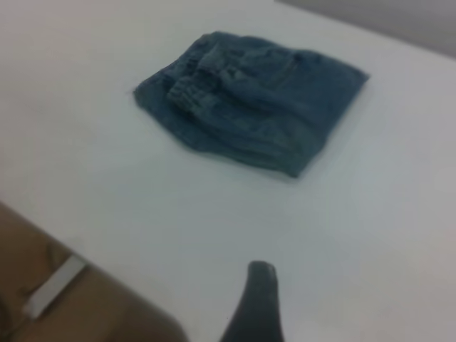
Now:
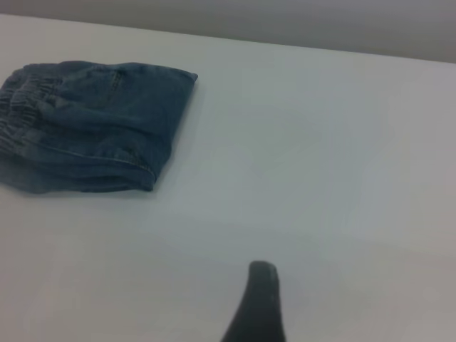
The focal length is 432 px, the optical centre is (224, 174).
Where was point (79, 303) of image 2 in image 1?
[210, 256]
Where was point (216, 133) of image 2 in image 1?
[373, 139]
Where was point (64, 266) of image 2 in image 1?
[205, 221]
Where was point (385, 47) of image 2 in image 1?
out of view
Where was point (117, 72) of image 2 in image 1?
[294, 57]
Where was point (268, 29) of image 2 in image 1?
out of view
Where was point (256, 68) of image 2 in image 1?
[433, 83]
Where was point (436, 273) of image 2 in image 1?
out of view
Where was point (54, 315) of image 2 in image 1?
[188, 259]
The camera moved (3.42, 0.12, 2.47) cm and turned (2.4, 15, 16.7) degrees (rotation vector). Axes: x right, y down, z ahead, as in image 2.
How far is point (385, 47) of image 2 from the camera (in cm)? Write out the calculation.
Same point in image 1: out of view, so can't triangulate
Depth ≈ 79.0 cm
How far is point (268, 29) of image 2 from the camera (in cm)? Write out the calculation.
Same point in image 1: out of view, so can't triangulate
Depth ≈ 81.1 cm
